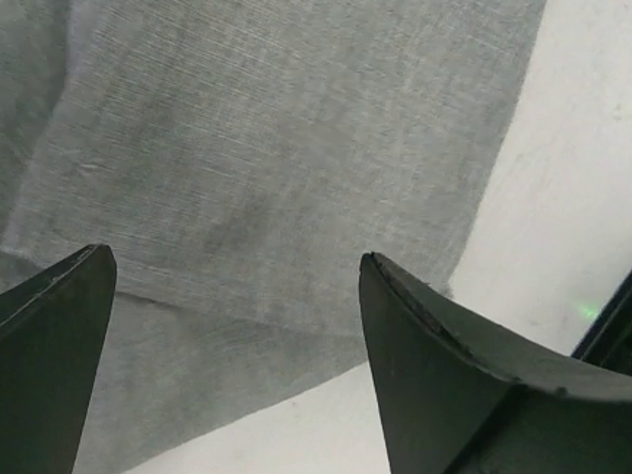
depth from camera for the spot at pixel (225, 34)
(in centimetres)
18.7 cm
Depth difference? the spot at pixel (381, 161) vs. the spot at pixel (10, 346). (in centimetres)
14.0 cm
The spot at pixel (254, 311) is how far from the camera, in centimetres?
23.0 cm
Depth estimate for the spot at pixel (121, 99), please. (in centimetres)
18.2 cm
